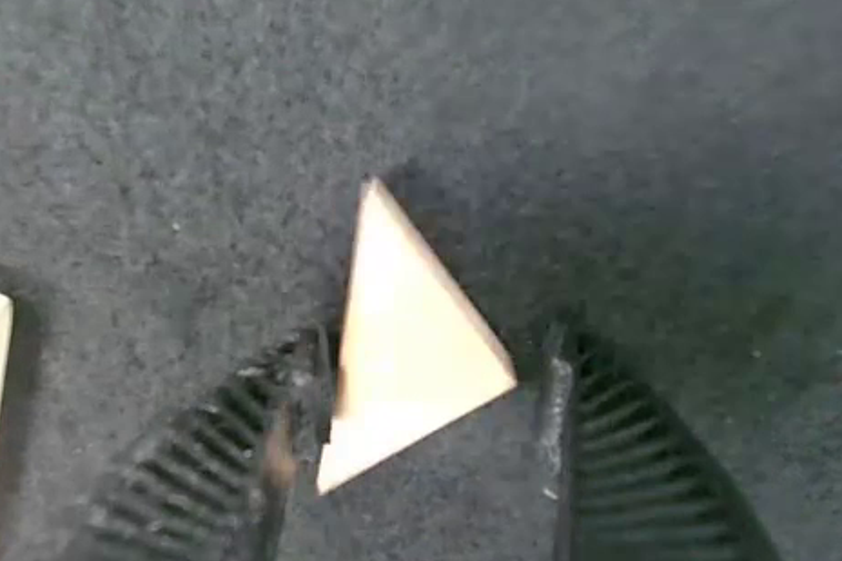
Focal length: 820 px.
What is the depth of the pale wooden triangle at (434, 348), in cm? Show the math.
Actual span ≈ 2.3 cm
Opposite edges: (343, 335), (508, 360)
Apparent span = √((508 − 343)² + (360 − 335)²) = 167 px
Depth = focal length × actual span ÷ apparent span = 820 × 2.3 ÷ 167 = 11.3 cm
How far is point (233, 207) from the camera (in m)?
0.111
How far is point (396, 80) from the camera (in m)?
0.102
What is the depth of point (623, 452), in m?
0.098
